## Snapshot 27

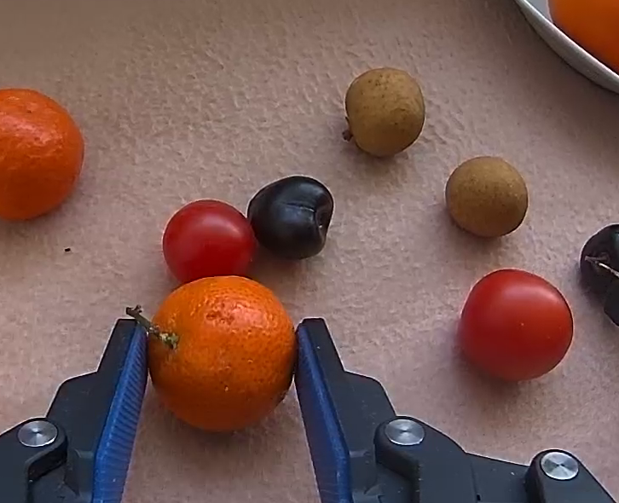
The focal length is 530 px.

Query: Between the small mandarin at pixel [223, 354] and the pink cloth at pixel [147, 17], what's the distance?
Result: about 14.6 cm
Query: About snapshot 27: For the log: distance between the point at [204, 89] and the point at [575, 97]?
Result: about 16.5 cm
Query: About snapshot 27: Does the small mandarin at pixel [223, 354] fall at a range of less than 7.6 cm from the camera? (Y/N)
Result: N
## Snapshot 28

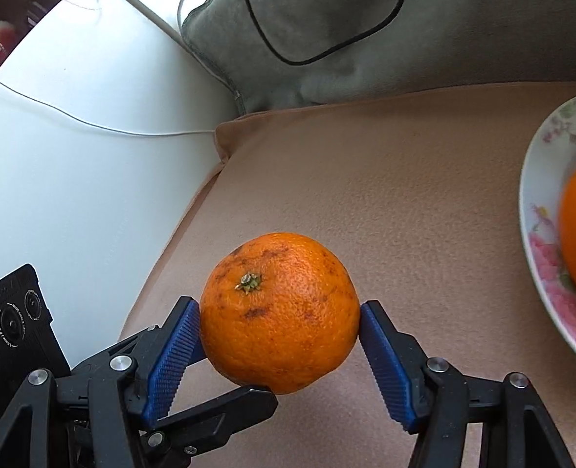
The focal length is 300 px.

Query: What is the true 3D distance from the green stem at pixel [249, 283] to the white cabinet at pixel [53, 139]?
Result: about 37.2 cm
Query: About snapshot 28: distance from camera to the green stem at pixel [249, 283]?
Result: about 11.0 cm
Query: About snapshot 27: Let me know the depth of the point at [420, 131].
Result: about 16.7 cm
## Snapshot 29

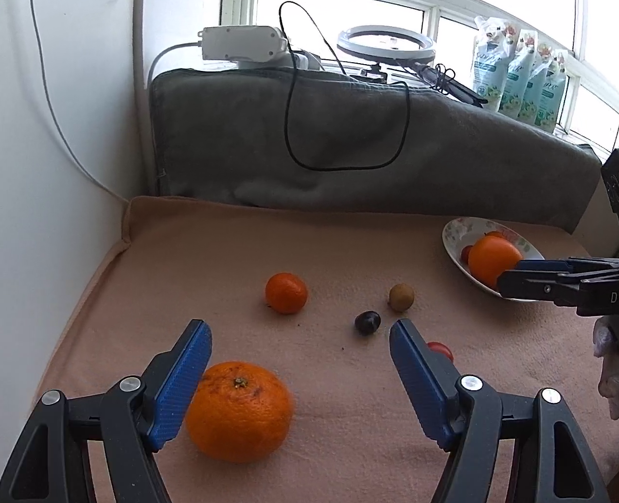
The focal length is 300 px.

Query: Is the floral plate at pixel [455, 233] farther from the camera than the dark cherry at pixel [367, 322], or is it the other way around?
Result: the floral plate
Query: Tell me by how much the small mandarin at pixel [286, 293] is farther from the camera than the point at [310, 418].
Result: about 7.2 cm
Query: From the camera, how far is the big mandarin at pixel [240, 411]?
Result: about 15.4 cm
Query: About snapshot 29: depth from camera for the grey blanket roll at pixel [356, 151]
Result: about 36.8 cm
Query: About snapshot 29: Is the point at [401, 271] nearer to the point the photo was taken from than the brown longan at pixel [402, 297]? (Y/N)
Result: N
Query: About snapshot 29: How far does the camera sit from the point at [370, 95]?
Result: about 33.1 cm
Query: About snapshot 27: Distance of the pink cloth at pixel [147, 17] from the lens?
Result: about 18.7 cm
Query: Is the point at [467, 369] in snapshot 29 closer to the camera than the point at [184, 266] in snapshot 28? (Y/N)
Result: Y
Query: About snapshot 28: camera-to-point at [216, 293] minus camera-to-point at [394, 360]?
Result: about 3.5 cm
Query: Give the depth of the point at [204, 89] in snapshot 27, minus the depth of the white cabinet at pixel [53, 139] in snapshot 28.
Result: -11.6 cm
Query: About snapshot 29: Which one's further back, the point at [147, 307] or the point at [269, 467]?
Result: the point at [147, 307]
